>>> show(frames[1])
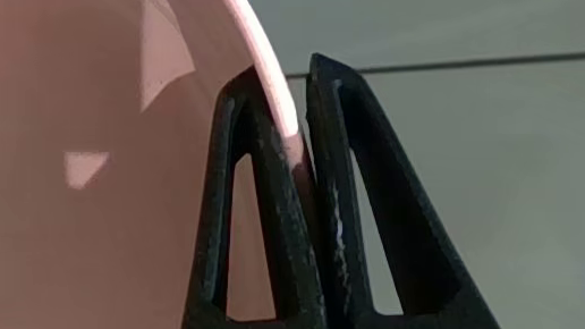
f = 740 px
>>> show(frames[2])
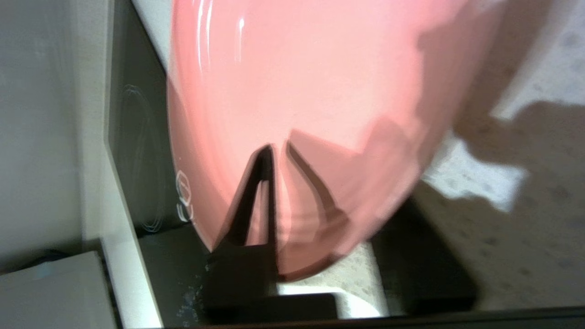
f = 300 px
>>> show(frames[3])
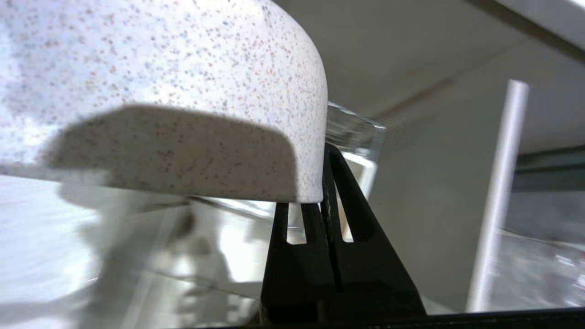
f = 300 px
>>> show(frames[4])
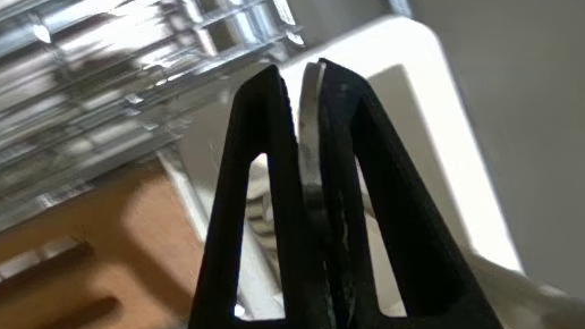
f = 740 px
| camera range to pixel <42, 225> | 205 millimetres. |
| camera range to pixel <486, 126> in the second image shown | 94 millimetres. |
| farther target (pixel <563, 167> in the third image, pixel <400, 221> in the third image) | Pixel <563, 167> in the third image. |
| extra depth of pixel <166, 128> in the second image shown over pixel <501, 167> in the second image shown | 188 millimetres. |
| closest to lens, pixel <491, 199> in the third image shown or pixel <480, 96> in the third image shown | Pixel <491, 199> in the third image shown. |
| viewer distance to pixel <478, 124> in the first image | 356 millimetres. |
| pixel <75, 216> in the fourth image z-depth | 206 millimetres. |
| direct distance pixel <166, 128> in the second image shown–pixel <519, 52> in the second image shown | 269 millimetres. |
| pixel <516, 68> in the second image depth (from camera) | 86 millimetres. |
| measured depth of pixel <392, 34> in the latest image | 221 millimetres. |
